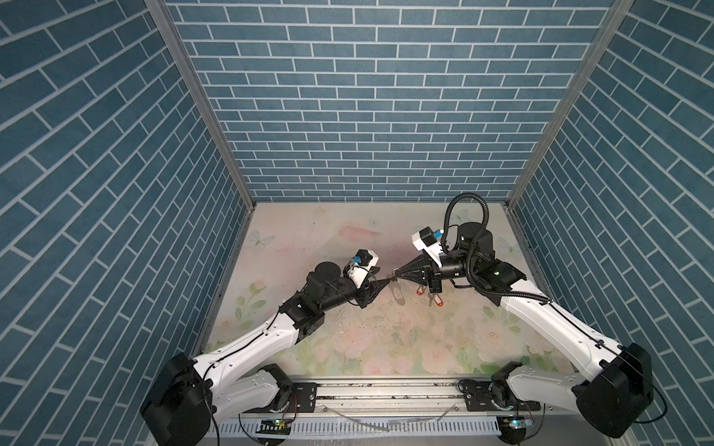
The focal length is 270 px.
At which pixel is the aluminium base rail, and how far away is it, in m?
(441, 395), 0.769 m
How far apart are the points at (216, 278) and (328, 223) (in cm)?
46.6
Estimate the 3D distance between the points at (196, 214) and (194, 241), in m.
0.09
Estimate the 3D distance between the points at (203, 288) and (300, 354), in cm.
40.4
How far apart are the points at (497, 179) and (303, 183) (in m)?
0.84
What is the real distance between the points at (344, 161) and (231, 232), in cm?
54.8
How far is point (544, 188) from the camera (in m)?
1.05
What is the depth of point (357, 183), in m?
1.19
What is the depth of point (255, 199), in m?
1.26
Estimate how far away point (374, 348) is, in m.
0.84
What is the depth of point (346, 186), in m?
1.21
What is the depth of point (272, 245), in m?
1.09
